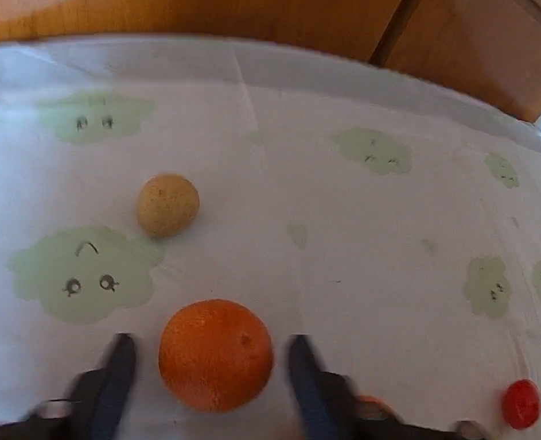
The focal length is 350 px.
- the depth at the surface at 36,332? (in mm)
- 108 mm
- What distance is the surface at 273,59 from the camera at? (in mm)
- 254 mm
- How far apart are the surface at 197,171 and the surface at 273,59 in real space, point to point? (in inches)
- 5.3 in
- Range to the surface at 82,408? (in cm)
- 6.8 cm
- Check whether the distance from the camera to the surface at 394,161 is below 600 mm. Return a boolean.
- True
